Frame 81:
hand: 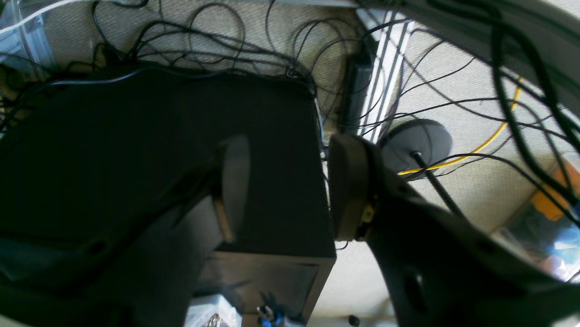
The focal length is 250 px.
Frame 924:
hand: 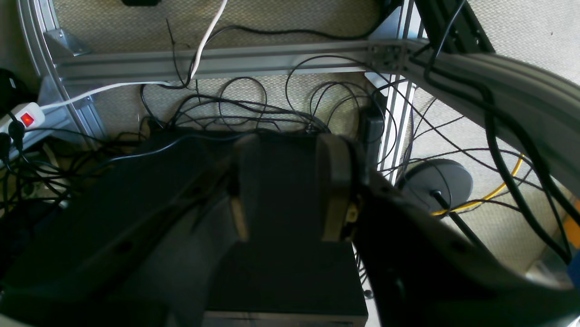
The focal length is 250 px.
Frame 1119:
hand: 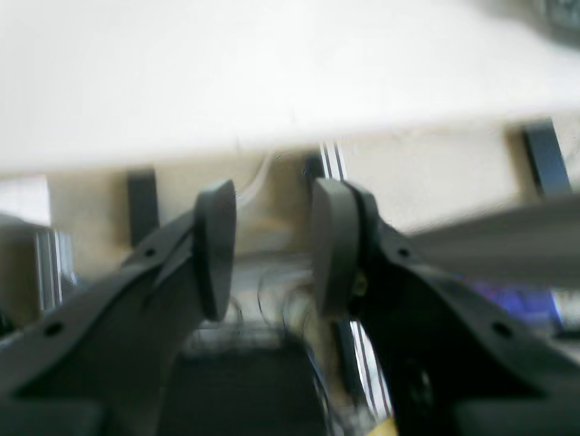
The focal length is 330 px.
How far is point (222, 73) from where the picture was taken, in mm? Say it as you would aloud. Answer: Two hundred eight millimetres
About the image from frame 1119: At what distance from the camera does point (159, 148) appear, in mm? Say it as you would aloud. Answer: Two hundred millimetres
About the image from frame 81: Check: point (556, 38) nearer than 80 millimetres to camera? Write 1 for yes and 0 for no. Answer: 0
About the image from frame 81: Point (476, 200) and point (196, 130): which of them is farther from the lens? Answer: Point (476, 200)
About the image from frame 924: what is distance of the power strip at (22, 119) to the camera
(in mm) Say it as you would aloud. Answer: Five hundred twenty-three millimetres
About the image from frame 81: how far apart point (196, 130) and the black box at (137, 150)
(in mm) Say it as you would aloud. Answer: Ninety-two millimetres
